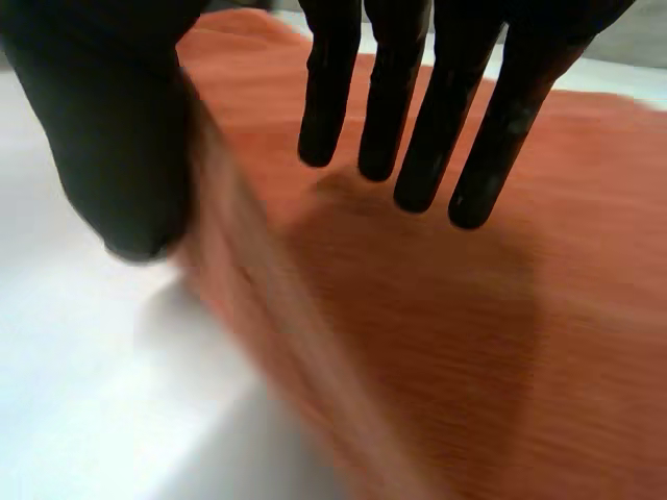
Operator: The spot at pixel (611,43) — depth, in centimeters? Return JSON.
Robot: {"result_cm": 53.8}
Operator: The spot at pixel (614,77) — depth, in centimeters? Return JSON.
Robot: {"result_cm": 48.9}
